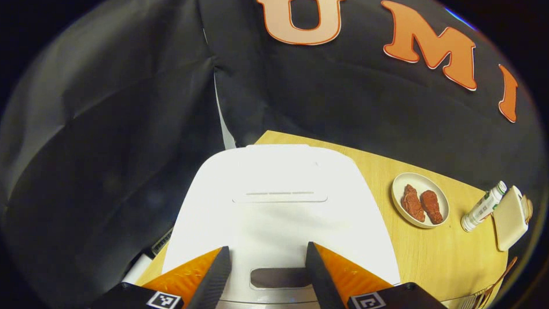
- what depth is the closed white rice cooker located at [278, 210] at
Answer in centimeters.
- About 19.8 centimeters
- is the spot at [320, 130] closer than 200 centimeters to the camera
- Yep
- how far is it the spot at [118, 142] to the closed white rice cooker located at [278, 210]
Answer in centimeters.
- About 60.8 centimeters
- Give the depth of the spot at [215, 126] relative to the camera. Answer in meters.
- About 0.934 meters
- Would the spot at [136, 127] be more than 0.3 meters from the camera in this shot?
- Yep
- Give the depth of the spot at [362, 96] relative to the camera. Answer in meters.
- About 0.548 meters
